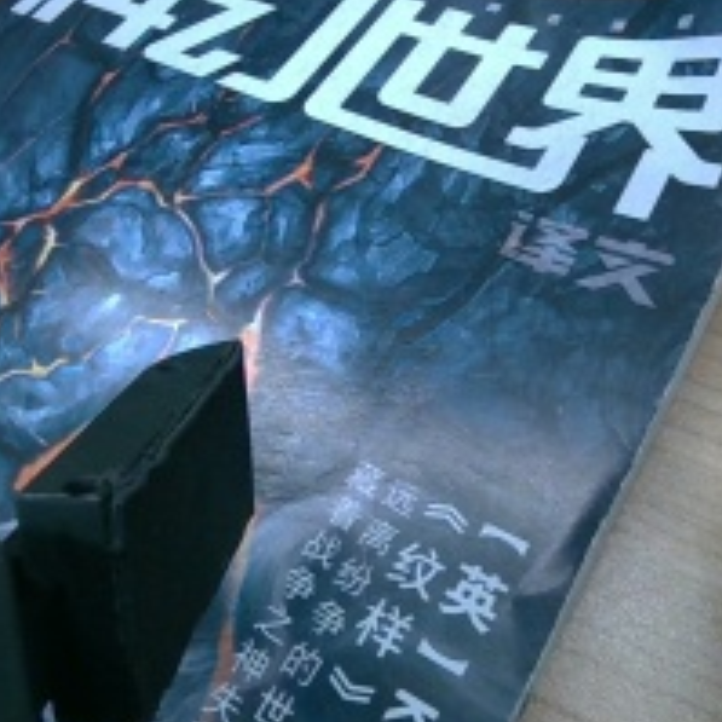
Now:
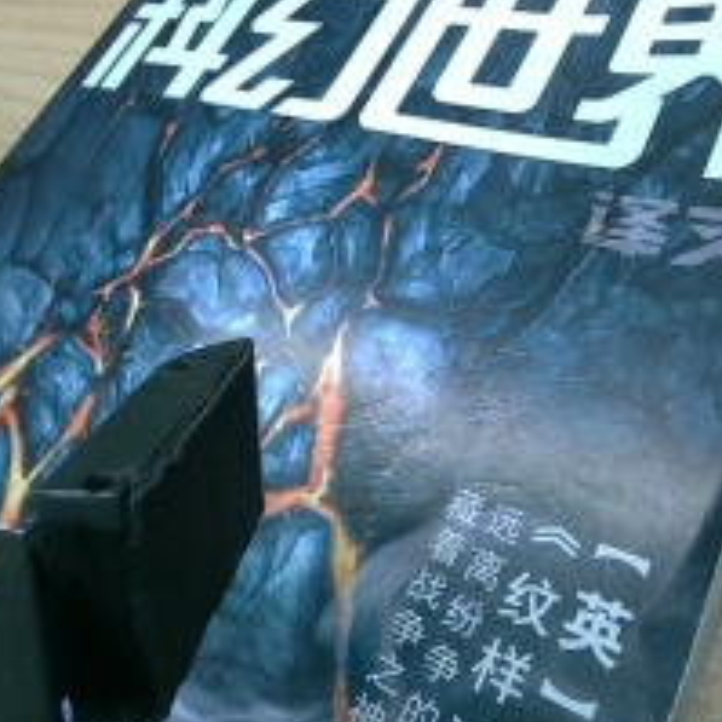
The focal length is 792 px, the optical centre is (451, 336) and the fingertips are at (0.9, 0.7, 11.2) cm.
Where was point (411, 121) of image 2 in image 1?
[354, 118]
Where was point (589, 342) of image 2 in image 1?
[496, 344]
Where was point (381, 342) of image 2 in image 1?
[302, 319]
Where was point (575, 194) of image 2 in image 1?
[498, 209]
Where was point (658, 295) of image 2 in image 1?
[562, 311]
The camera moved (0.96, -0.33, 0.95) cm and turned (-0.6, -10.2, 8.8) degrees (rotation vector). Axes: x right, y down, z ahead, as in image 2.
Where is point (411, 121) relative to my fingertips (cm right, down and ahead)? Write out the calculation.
Match in image 1: (354, 118)
Lens distortion: small
Corrected for the turn = (354, 118) rotated by (0.6, 10.2, -8.8) degrees = (462, 118)
Shift in x = 462 − 411 = 51 px
Pixels from centre = 462 − 451 = 11 px
Depth = (focal length × move right − pixels from centre × move ahead) ÷ shift = (792 × 0.96 − 11 × 0.95) ÷ 51 = (760.32 − 10.45) ÷ 51 = 749.87 ÷ 51 = 14.7 cm
Right of the camera = (x − centre x) × depth ÷ focal length = (411 − 451) × 14.7 ÷ 792 = -0.7 cm
Down from the camera = (y − centre y) × depth ÷ focal length = (121 − 336) × 14.7 ÷ 792 = -4.0 cm
Offset = (right, down, depth) − fingertips = (-0.7, -4.0, 14.7) − (0.9, 0.7, 11.2) = (-1.6, -4.7, 3.5) cm
Between the fingers? no
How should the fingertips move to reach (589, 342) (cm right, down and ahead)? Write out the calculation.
Match in image 1: (496, 344)
Lens distortion: small
Corrected for the turn = (496, 344) rotated by (0.6, 10.2, -8.8) degrees = (640, 318)
Shift in x = 640 − 589 = 51 px
Pixels from centre = 640 − 451 = 189 px
Depth = (focal length × move right − pixels from centre × move ahead) ÷ shift = (792 × 0.96 − 189 × 0.95) ÷ 51 = (760.32 − 179.55) ÷ 51 = 580.77 ÷ 51 = 11.4 cm
Right of the camera = (x − centre x) × depth ÷ focal length = (589 − 451) × 11.4 ÷ 792 = 2.0 cm
Down from the camera = (y − centre y) × depth ÷ focal length = (342 − 336) × 11.4 ÷ 792 = 0.1 cm
Offset = (right, down, depth) − fingertips = (2.0, 0.1, 11.4) − (0.9, 0.7, 11.2) = (1.1, -0.6, 0.2) cm
Between the fingers? yes
